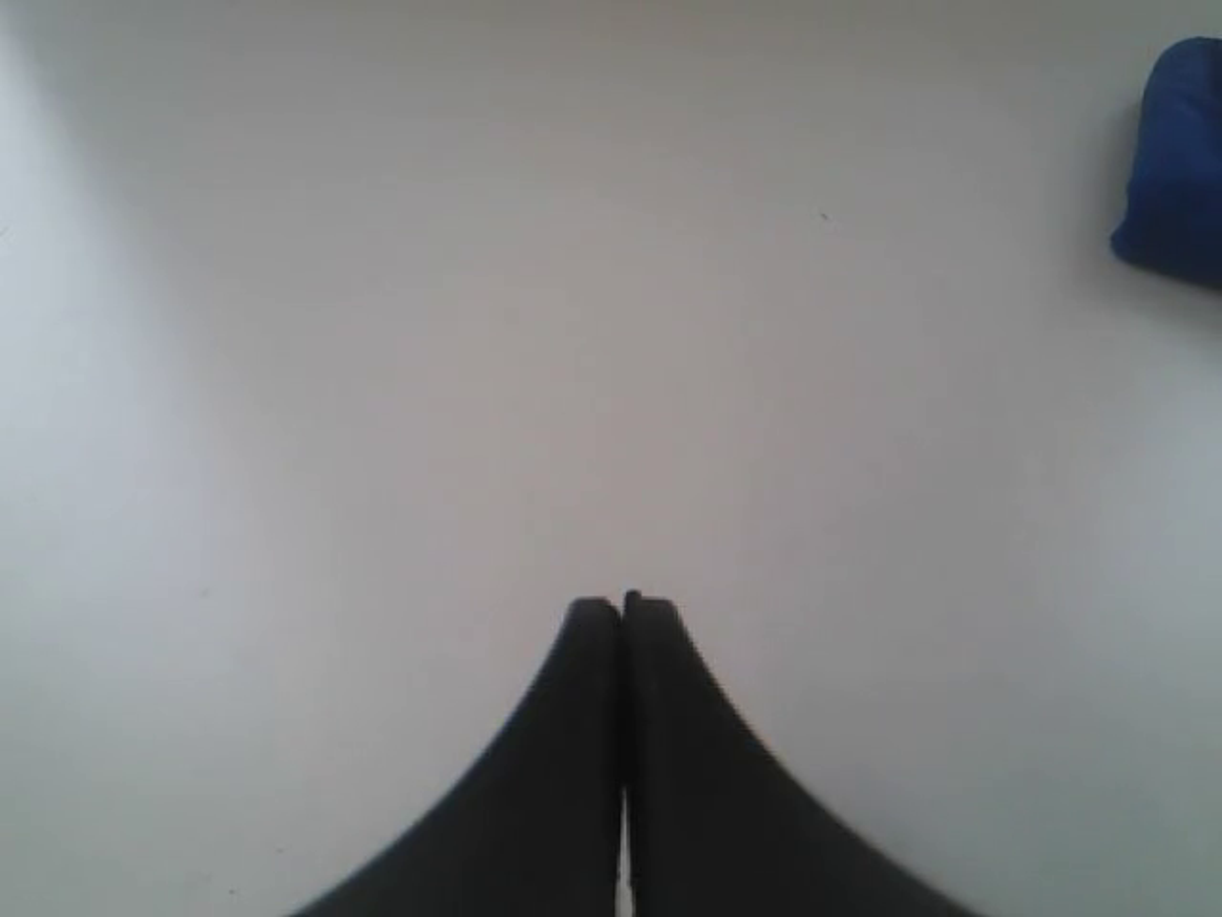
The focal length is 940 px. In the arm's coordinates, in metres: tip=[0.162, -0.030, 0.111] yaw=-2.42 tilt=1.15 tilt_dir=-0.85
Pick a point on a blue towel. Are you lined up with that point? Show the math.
Blue towel: at (1169, 234)
Where the gripper would land, going straight down: below the picture
Offset right in the picture ≈ 0.198 m
Offset up in the picture ≈ 0.223 m
Picture right, in the arm's axes = (cos(yaw), sin(yaw)) = (cos(-2.42), sin(-2.42)) = (-0.751, -0.661)
Picture up, in the arm's axes = (-sin(yaw), cos(yaw)) = (0.661, -0.751)
Move = offset right × picture right + offset up × picture up = 0.198 × (-0.751, -0.661) + 0.223 × (0.661, -0.751) = (-0.001, -0.298) m
Target = tip + move = (0.162, -0.030) + (-0.001, -0.298) = (0.161, -0.328) m
Length of the move = √((-0.001)² + (-0.298)²) = 0.298 m
Lined up (within 0.02 m)? 0.298 ≥ 0.02, so no
